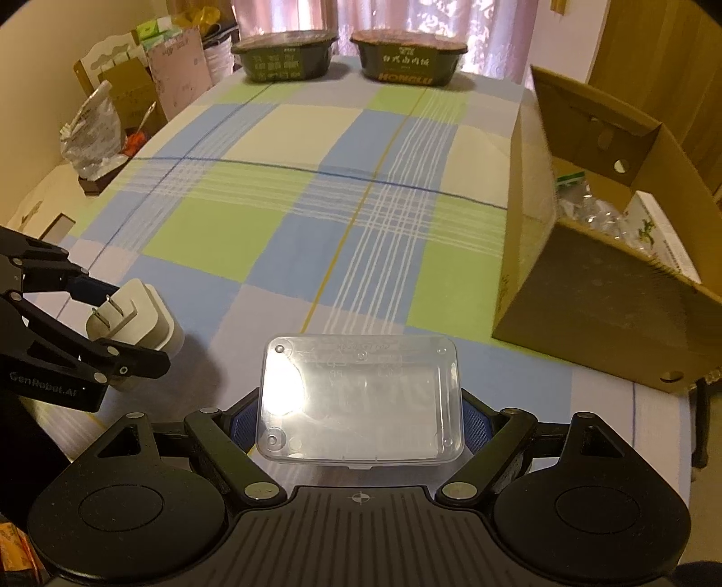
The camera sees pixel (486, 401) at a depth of 23.0 cm.
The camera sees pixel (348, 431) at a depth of 12.3 cm.
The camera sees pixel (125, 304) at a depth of 18.2 cm.
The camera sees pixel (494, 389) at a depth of 23.4 cm.
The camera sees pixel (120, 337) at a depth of 17.0 cm.
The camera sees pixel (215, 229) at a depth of 32.6 cm.
